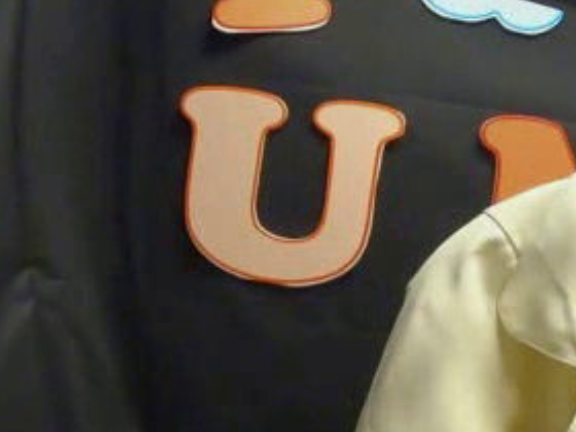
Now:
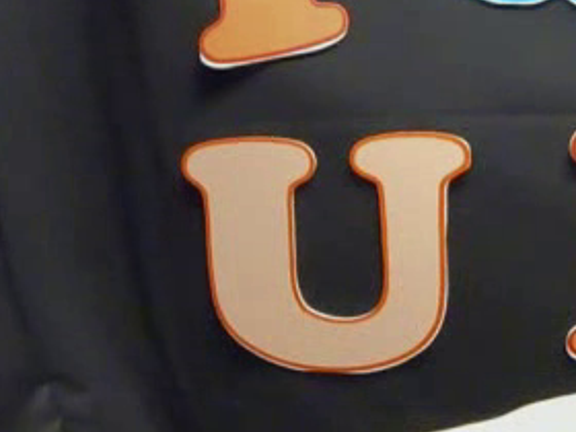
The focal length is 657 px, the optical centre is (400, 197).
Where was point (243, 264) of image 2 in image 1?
[215, 186]
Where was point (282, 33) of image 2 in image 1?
[279, 13]
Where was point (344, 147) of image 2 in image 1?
[310, 106]
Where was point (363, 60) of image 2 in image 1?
[336, 43]
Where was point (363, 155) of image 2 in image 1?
[323, 114]
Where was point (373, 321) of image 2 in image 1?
[309, 245]
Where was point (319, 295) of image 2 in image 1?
[271, 219]
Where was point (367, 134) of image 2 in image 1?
[329, 99]
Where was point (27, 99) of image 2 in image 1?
[62, 33]
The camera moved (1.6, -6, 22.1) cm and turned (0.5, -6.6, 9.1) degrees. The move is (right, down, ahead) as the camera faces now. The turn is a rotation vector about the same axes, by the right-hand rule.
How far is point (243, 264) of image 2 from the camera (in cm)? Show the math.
In image 1: (215, 186)
Lens distortion: too large to triangulate
Depth by eye ≈ 73.9 cm
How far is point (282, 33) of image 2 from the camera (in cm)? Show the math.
In image 1: (279, 13)
Lens distortion: too large to triangulate
Depth by eye ≈ 72.8 cm
